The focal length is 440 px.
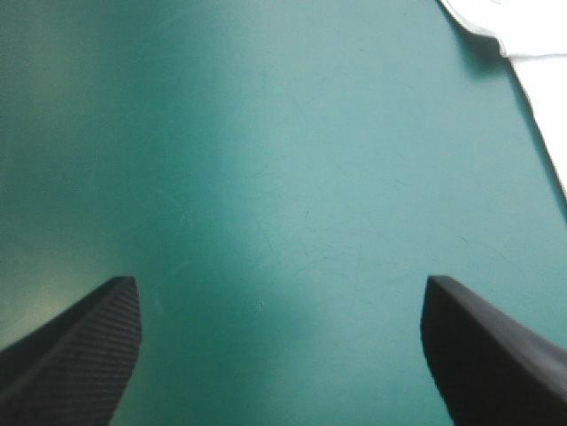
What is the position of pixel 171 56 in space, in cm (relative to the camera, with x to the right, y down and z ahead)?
(-7.9, -9.8, 32.1)

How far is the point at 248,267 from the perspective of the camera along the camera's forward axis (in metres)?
0.290

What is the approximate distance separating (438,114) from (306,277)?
15.9cm

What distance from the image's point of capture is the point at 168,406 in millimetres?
267

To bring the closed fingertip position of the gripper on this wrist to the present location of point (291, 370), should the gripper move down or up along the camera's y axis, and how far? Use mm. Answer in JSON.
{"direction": "down", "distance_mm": 82}

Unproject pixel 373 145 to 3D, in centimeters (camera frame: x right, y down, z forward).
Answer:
(6.8, -3.4, 31.9)

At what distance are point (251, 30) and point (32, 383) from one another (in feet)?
0.978

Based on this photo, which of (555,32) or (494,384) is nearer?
(494,384)

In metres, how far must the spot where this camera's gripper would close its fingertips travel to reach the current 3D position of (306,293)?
0.171

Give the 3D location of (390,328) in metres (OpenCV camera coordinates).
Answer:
(0.072, 0.090, 0.287)

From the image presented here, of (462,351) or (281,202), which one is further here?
(281,202)

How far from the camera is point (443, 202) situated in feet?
1.034

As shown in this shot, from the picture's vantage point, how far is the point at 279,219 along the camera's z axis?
0.297m

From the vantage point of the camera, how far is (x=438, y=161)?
0.322 meters

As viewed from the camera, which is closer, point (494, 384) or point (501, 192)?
point (494, 384)

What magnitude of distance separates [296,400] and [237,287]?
0.078m

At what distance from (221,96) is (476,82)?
19.5cm

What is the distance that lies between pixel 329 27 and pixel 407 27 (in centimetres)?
6.2

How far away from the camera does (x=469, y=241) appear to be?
309 mm

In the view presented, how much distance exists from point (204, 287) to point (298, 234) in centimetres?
7.0

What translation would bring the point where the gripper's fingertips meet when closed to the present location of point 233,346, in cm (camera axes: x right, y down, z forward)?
(-3.1, 6.7, 15.8)

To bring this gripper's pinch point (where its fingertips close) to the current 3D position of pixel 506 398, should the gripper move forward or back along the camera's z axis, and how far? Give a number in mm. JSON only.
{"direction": "back", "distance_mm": 40}

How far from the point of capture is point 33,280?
0.278 meters

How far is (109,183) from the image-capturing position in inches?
11.66

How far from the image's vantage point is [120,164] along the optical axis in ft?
0.983
